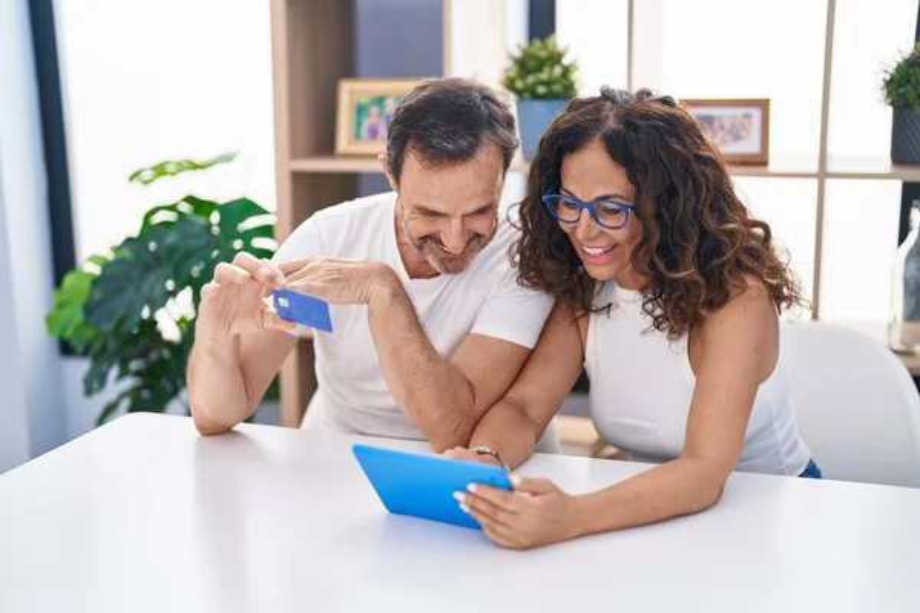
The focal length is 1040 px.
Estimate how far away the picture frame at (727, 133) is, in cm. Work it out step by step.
Opposite edges: (678, 102), (769, 102)
Physical size: about 21.3 cm
Size in the image = 769 - 678 = 91 px
Depth = focal length * physical size / size in the image = 1040 * 21.3 / 91 = 243.4 cm
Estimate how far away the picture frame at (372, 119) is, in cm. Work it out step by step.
Opposite edges: (338, 82), (419, 82)
Physical size: about 21.3 cm
Size in the image = 419 - 338 = 81 px
Depth = focal length * physical size / size in the image = 1040 * 21.3 / 81 = 273.5 cm
